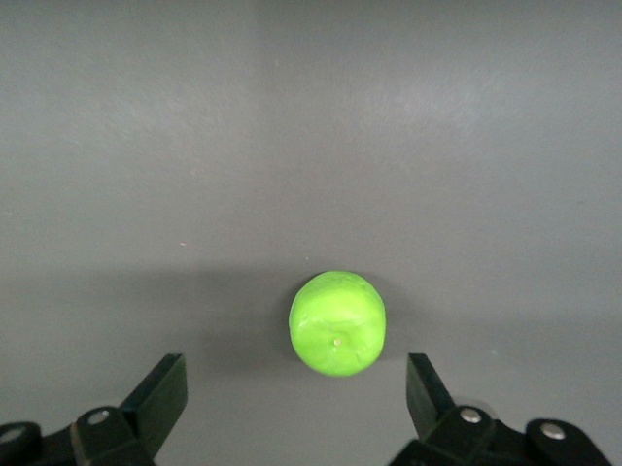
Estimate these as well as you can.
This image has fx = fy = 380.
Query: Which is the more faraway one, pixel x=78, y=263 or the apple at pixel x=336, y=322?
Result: pixel x=78, y=263
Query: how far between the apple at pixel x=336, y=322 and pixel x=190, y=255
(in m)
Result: 0.150 metres
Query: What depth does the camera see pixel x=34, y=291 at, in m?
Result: 0.345 metres
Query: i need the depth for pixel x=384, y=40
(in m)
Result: 0.301 metres
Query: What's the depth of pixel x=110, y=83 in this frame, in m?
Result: 0.315 metres
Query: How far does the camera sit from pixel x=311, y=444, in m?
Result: 0.353 metres
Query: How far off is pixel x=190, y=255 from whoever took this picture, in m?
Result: 0.333 metres
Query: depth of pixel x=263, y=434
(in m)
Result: 0.354 metres
